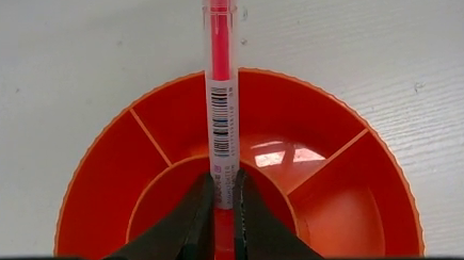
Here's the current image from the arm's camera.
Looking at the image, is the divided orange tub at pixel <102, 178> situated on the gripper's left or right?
left
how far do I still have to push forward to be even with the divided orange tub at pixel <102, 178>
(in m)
0.024 metres
